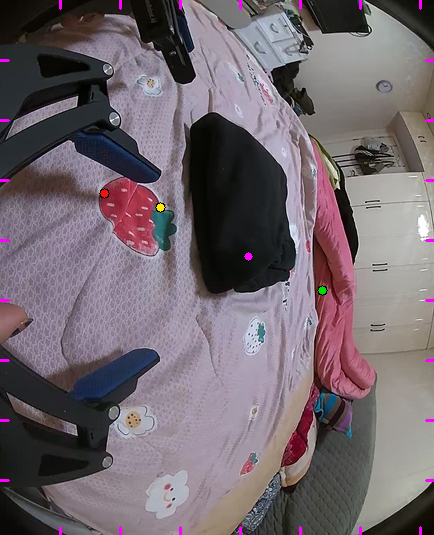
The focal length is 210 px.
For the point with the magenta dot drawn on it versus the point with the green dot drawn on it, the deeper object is the point with the green dot drawn on it.
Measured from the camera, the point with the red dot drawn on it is 11.6 cm away.
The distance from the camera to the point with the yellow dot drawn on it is 15.7 cm.
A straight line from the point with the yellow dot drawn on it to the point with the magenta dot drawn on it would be 9.4 cm long.
